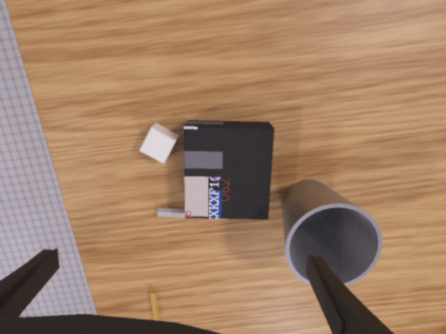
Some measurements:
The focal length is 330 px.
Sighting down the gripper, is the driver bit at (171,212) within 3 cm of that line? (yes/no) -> no
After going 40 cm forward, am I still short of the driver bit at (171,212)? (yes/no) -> no
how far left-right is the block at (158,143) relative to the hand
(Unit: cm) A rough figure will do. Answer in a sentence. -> Centering the tool tip on the block at (158,143) calls for a sideways translation of 4 cm to the left.
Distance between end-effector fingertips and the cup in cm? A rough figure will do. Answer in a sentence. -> Measured at the fingertips, my distance to the cup is 23 cm.
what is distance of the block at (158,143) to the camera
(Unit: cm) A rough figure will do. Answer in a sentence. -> The range from the camera to the block at (158,143) is 28 cm.
